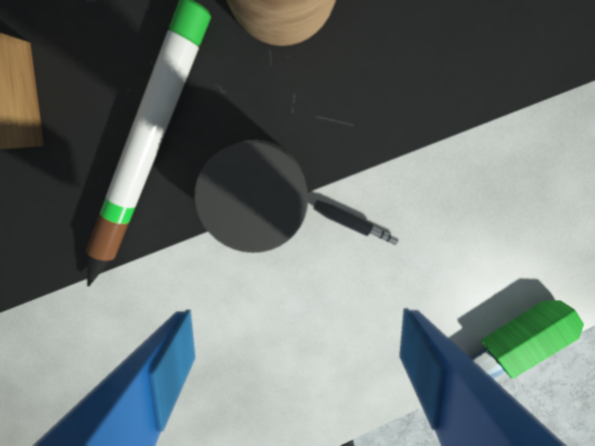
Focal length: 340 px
| the cylinder at (252, 196) observed depth | 12.3 centimetres |
| straight-line distance the plug at (351, 221) to the point at (74, 82) | 12.2 centimetres |
| the cylinder at (252, 196) ↔ the marker at (147, 133) distance | 4.7 centimetres |
